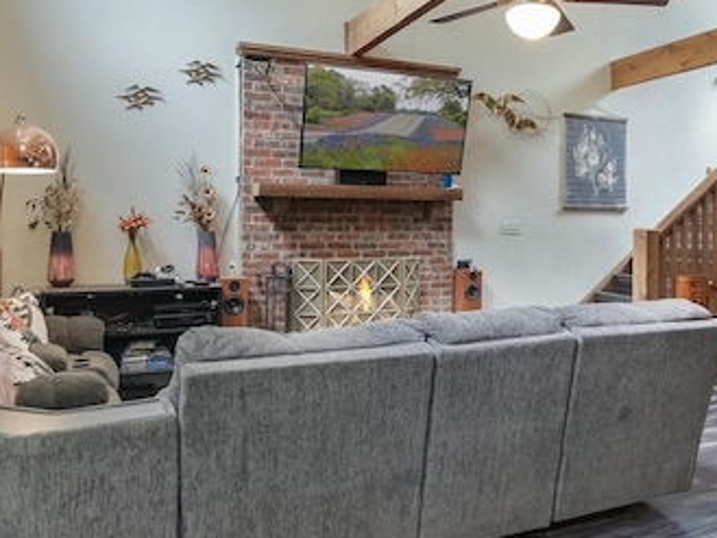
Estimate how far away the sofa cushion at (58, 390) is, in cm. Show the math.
Endpoints: (16, 393), (112, 388)
True size ≈ 33.4 cm
Size in the image = √((112 - 16)² + (393 - 388)²) = 96 px
Focal length ≈ 680 px
Distance = focal length · true size / size in the image = 680 · 33.4 / 96 = 236.6 cm
